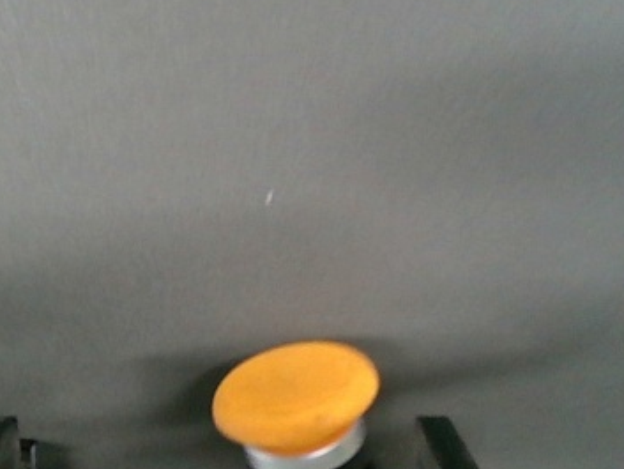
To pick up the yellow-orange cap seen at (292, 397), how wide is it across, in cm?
4.0 cm wide.

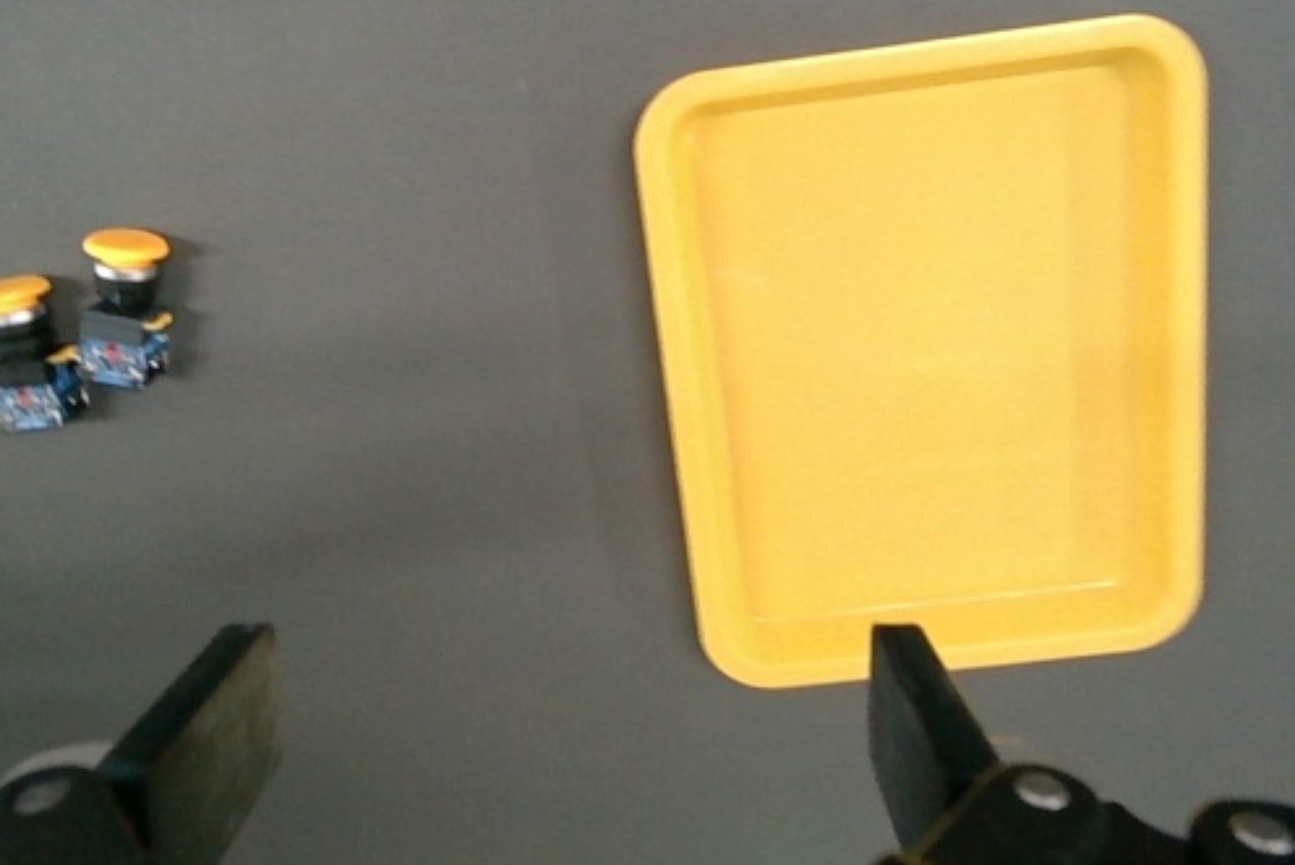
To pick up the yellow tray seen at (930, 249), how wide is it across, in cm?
26.6 cm wide.

